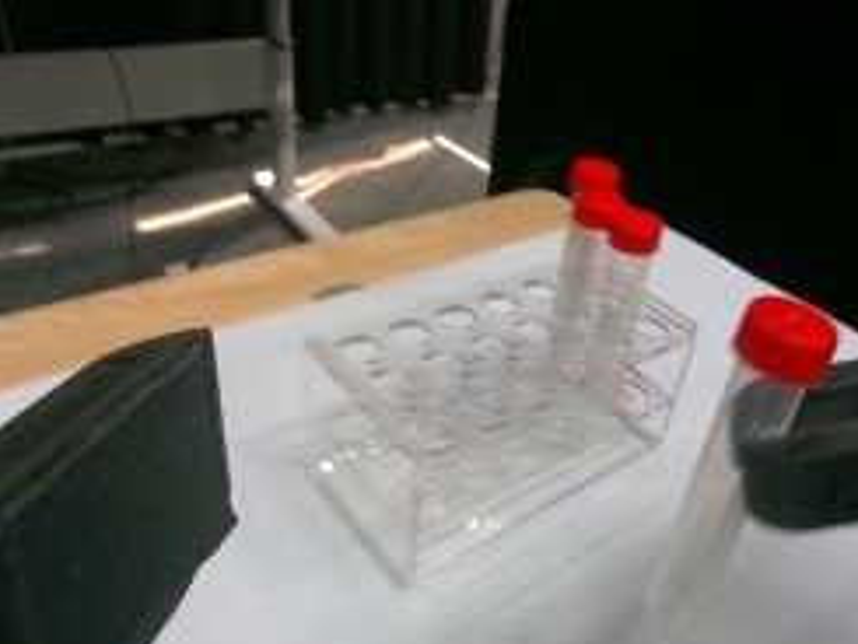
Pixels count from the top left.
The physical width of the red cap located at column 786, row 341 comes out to 20mm.
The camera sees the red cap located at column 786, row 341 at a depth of 159mm.
